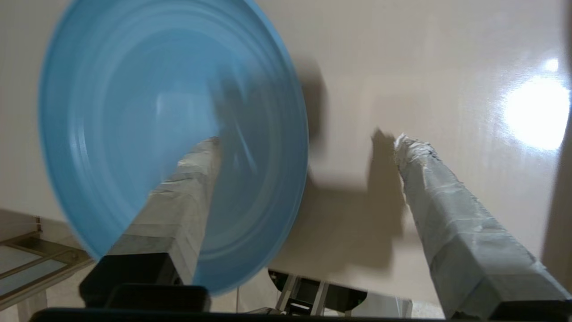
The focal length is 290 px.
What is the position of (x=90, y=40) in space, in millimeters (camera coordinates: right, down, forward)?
(-117, -73, 167)

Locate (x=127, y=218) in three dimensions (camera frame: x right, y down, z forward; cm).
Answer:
(-10.5, 3.6, 18.5)

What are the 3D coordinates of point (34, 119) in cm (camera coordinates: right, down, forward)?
(-19.9, -3.5, 22.1)

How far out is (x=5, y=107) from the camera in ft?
0.759

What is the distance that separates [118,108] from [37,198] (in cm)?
13.6

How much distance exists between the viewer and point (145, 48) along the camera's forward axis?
6.45 inches

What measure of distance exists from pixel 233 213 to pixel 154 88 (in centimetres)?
9.0

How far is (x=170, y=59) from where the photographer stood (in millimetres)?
164

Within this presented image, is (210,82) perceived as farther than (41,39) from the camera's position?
No

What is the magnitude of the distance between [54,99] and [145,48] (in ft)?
0.210

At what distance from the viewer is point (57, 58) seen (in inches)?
6.51

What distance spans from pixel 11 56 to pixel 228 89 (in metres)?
0.195

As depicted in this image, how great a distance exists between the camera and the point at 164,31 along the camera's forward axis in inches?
6.28

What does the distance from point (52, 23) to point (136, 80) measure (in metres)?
0.092

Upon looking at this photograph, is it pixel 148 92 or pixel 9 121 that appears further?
pixel 9 121

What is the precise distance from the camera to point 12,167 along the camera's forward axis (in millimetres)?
241

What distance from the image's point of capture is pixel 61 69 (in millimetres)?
165

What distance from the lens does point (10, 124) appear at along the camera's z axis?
23.3cm

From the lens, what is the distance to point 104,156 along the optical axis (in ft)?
0.604

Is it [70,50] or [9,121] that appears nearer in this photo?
[70,50]

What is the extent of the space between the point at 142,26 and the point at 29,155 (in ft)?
0.530
